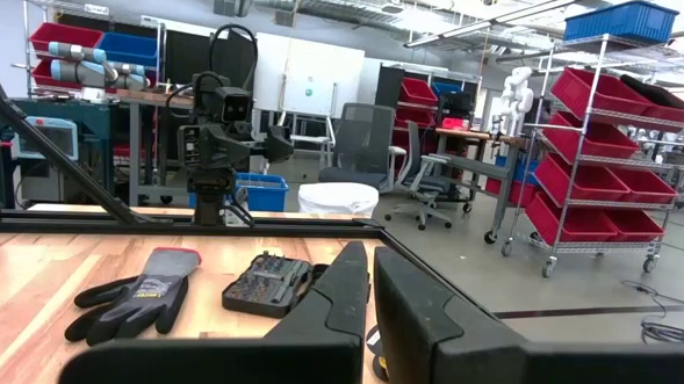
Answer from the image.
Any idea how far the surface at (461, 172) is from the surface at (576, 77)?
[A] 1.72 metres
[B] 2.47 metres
A
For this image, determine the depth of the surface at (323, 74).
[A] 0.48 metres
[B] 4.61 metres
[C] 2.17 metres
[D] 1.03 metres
B
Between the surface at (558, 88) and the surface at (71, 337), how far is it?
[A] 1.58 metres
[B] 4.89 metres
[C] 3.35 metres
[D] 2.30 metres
C
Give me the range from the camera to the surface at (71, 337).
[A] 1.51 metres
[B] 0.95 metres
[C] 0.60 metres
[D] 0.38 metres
D
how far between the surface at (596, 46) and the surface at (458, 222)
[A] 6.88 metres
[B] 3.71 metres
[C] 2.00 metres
C
